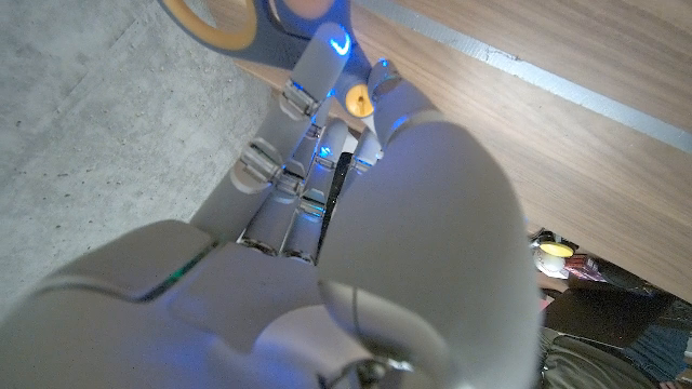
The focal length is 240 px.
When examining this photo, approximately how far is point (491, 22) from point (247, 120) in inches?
23.55

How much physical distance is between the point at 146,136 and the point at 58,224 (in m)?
0.16

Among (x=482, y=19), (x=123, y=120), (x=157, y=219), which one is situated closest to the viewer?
(x=482, y=19)

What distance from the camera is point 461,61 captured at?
291mm

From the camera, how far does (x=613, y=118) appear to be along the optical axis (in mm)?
263

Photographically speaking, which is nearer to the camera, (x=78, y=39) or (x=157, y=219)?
(x=78, y=39)

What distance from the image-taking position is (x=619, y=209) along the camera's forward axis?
1.215 feet

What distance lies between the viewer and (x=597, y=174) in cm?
33.6

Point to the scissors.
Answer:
[222, 25]

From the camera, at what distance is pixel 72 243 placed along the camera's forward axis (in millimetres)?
362

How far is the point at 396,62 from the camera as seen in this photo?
13.34 inches

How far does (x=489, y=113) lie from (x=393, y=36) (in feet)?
0.55

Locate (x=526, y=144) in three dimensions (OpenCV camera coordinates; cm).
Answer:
(27.2, -7.6, 35.3)

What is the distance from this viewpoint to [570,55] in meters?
0.23

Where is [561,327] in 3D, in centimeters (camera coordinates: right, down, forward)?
(71.3, 38.2, 77.5)

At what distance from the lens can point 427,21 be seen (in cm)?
27.0

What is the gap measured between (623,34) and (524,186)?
272mm

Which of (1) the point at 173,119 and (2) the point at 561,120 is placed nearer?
(2) the point at 561,120
